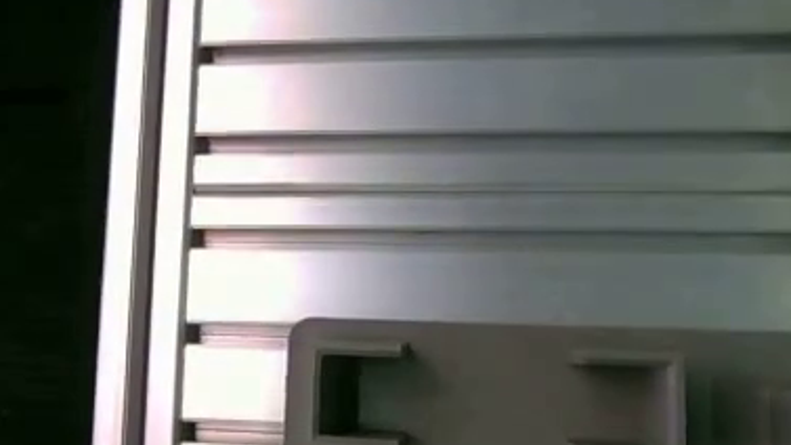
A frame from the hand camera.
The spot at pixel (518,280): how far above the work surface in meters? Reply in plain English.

Its height is 0.000 meters.

